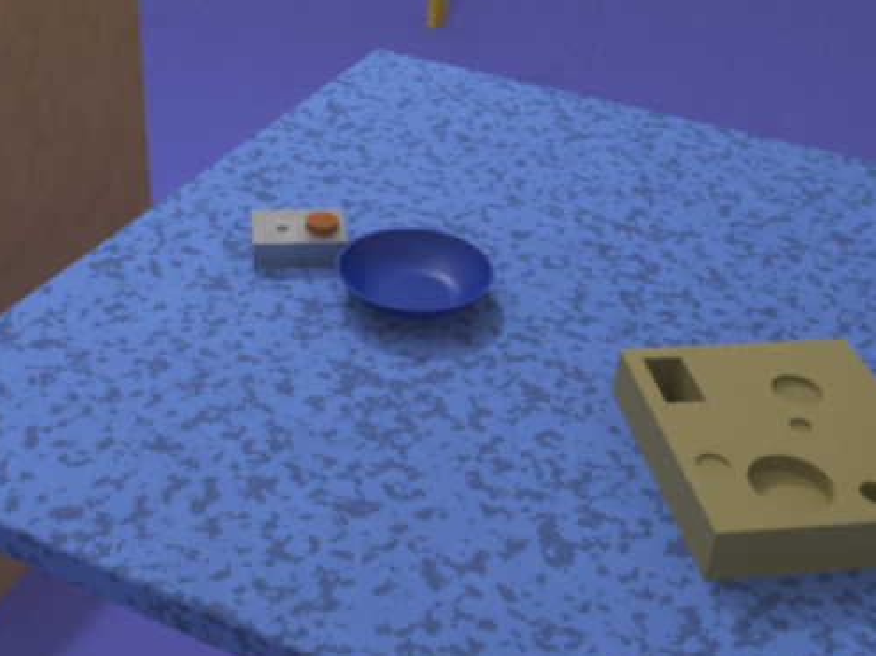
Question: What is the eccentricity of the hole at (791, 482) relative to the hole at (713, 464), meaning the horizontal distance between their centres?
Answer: Approximately 5 centimeters.

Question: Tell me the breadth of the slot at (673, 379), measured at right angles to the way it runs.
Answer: Approximately 3 centimeters.

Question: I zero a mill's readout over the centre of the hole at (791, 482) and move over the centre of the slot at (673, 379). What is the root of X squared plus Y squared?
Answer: Approximately 12 centimeters.

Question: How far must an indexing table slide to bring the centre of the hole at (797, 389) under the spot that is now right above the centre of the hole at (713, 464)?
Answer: Approximately 12 centimeters.

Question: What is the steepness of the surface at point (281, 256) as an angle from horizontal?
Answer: Approximately 90 degrees.

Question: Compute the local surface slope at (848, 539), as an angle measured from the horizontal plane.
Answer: Approximately 90 degrees.

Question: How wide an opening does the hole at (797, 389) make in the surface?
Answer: Approximately 4 centimeters.

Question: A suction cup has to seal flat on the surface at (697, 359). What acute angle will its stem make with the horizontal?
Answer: Approximately 90 degrees.

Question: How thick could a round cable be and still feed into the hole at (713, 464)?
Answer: Approximately 2 centimeters.

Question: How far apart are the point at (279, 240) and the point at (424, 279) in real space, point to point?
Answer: Approximately 13 centimeters.

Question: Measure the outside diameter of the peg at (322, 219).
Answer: Approximately 3 centimeters.

